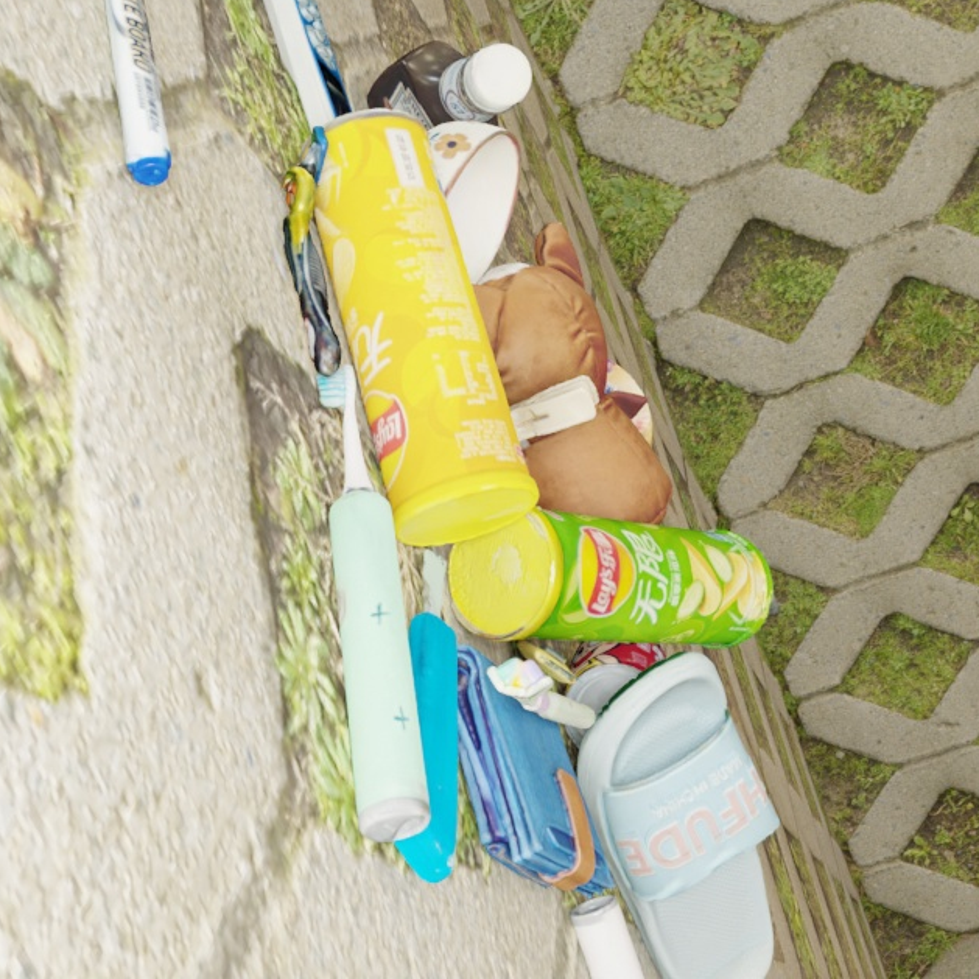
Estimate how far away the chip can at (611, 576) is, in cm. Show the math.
Edge pixels: (448, 572), (773, 582)
Real size across the line of sight ~ 18.0 cm
Apparent size = sqrt((773 - 448)**2 + (582 - 572)**2) = 325 px
Focal length ~ 1430 px
Depth = focal length * real size / apparent size = 1430 * 18.0 / 325 = 79.2 cm
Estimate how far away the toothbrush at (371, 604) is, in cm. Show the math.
Edge pixels: (348, 366), (396, 841)
Real size across the line of sight ~ 19.1 cm
Apparent size = sqrt((396 - 348)**2 + (841 - 366)**2) = 477 px
Depth = focal length * real size / apparent size = 1430 * 19.1 / 477 = 57.3 cm
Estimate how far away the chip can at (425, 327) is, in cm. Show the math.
Edge pixels: (345, 115), (478, 537)
Real size across the line of sight ~ 21.9 cm
Apparent size = sqrt((478 - 345)**2 + (537 - 115)**2) = 442 px
Depth = focal length * real size / apparent size = 1430 * 21.9 / 442 = 70.9 cm
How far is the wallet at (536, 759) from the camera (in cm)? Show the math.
Edge pixels: (477, 652), (555, 888)
Real size across the line of sight ~ 11.9 cm
Apparent size = sqrt((555 - 477)**2 + (888 - 652)**2) = 249 px
Depth = focal length * real size / apparent size = 1430 * 11.9 / 249 = 68.3 cm
